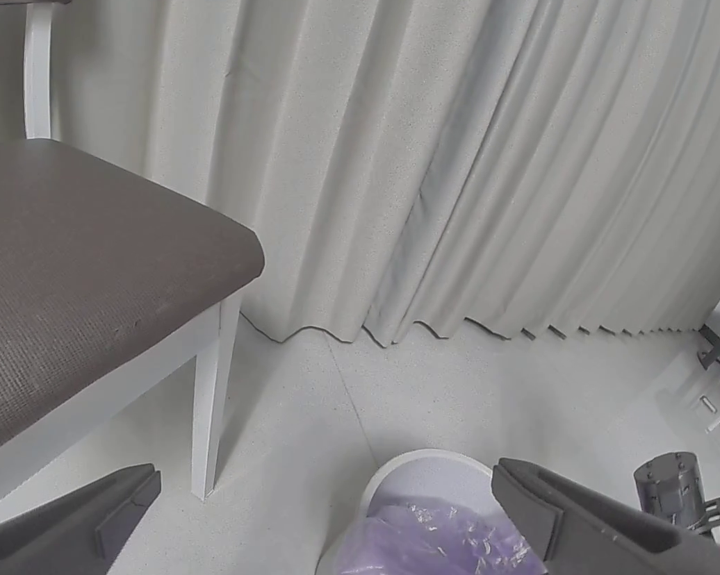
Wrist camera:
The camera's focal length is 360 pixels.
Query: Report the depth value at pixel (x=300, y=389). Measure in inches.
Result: 28.7 in
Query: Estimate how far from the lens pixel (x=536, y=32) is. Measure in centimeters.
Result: 56.6 cm
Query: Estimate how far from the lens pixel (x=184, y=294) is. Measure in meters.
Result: 0.195 m
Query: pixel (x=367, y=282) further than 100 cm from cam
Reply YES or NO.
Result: NO
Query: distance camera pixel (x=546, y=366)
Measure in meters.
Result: 1.139 m
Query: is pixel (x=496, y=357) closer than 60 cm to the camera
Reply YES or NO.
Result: NO
